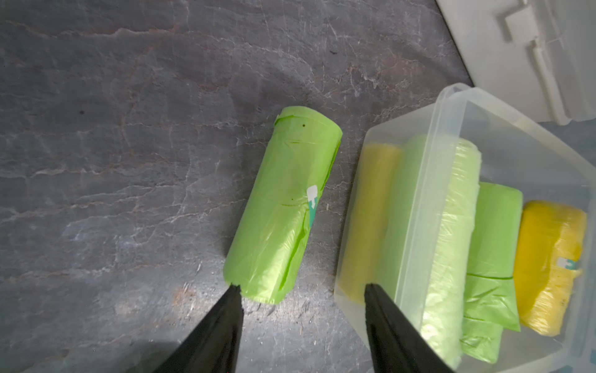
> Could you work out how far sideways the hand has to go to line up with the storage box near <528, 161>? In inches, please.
10 in right
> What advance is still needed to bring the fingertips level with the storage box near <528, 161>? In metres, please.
0.14 m
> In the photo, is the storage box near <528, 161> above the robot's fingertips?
yes
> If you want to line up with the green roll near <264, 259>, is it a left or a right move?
left
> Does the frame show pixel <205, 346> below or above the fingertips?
below
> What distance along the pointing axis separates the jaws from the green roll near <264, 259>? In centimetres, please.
4 cm
